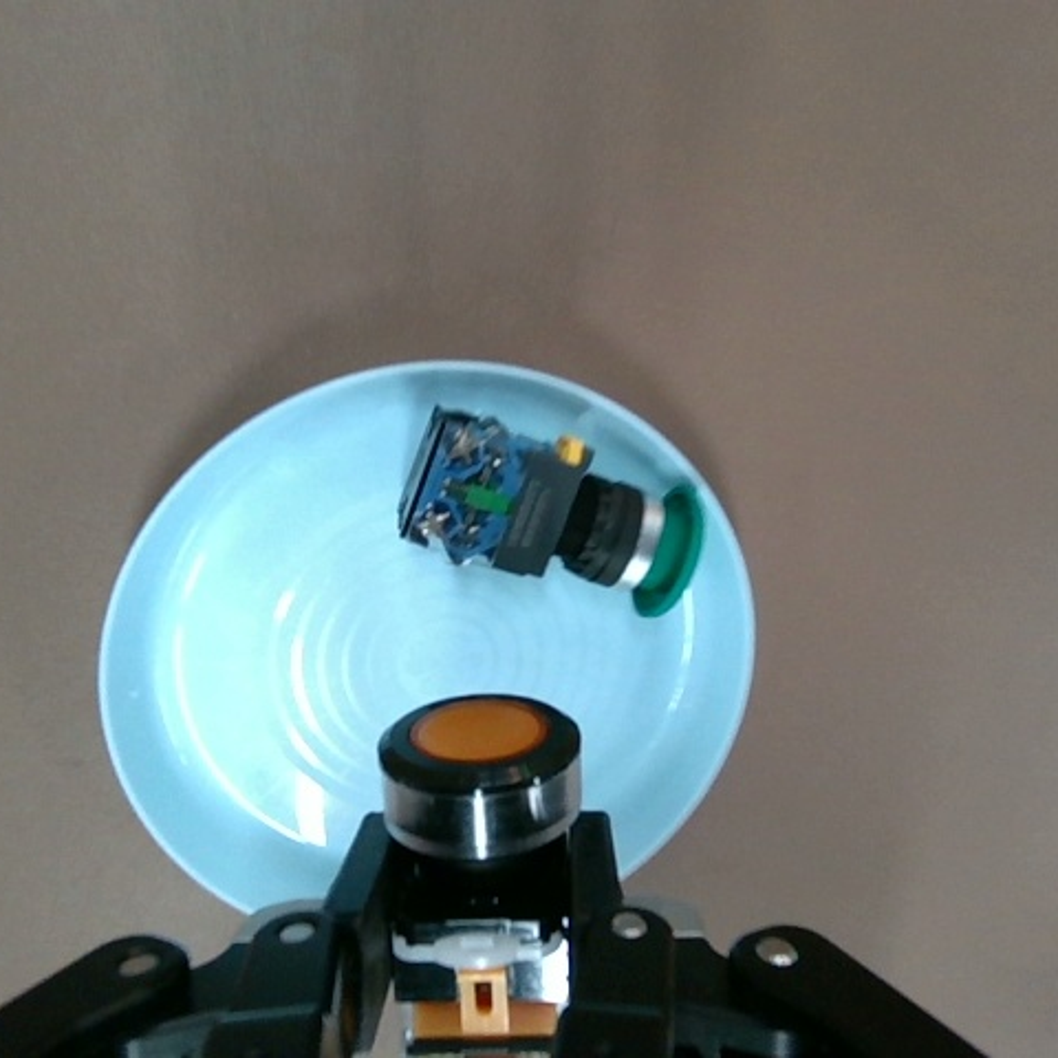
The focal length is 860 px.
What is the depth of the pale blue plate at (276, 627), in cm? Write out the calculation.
True size ~ 17.9 cm
Edges: (103, 659), (750, 595)
Size in the image = sqrt((750 - 103)**2 + (659 - 595)**2) = 650 px
Depth = focal length * true size / size in the image = 860 * 17.9 / 650 = 23.7 cm
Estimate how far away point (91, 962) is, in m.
0.11
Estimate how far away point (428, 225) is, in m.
0.22
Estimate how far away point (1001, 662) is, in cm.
30.7
